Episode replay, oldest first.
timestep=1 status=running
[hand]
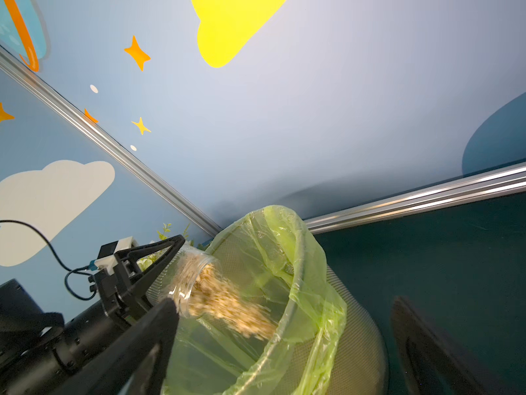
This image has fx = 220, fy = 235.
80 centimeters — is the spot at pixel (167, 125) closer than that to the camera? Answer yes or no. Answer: yes
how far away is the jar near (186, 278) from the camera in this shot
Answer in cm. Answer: 28.5 centimeters
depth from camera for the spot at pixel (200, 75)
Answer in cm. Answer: 45.4 centimeters
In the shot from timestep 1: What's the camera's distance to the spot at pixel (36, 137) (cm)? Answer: 62.4 centimeters
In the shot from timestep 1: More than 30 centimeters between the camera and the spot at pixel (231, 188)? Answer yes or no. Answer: yes
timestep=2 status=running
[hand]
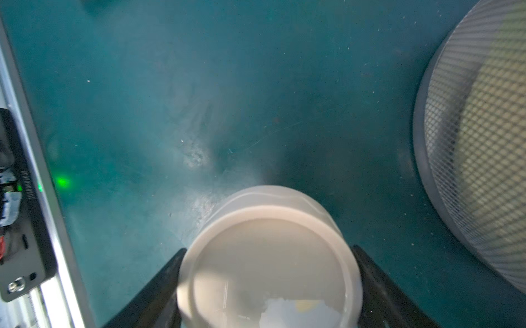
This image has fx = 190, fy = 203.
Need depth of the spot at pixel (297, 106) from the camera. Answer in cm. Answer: 15.7 centimeters
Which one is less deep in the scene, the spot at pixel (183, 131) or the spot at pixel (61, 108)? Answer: the spot at pixel (183, 131)
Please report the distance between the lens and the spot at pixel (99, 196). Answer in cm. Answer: 19.7 centimeters
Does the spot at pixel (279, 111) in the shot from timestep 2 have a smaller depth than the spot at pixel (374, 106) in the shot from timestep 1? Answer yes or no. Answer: yes
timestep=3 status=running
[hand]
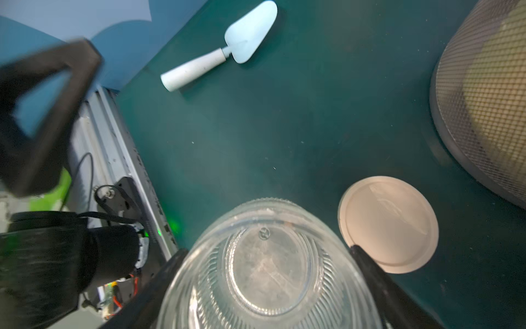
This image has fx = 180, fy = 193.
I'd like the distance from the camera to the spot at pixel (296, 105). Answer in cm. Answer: 24.3 centimeters
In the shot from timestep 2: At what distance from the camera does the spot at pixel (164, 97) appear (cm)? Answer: 18.2 centimeters
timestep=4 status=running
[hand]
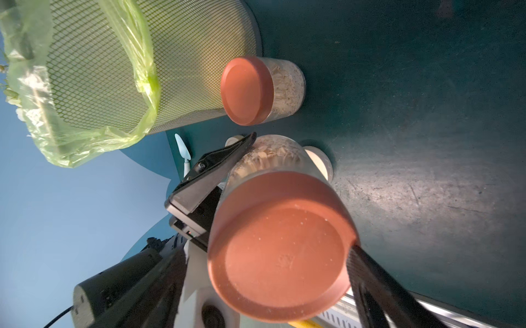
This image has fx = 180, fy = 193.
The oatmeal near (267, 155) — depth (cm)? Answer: 12.8 centimeters
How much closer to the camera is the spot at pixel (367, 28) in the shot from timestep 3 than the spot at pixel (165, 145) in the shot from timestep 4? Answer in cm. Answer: 51.8 centimeters
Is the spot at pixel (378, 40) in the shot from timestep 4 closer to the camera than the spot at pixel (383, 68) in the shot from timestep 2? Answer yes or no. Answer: no
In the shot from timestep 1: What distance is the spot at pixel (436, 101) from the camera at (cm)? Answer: 32.3 centimeters
